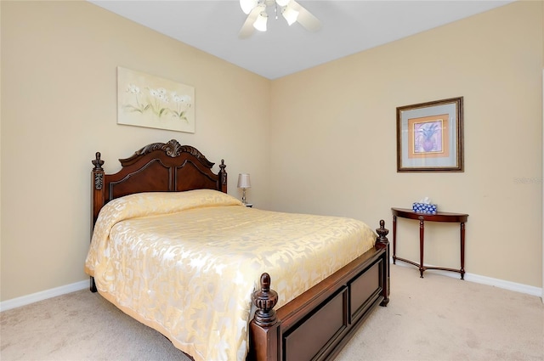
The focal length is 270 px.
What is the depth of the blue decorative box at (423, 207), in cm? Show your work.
Endpoints: (412, 207), (437, 209)
True size ≈ 28.7 cm
Size in pixels = √((437 − 412)² + (209 − 207)²) = 25 px
Distance = focal length × true size ÷ size in pixels = 270 × 28.7 ÷ 25 = 310.0 cm
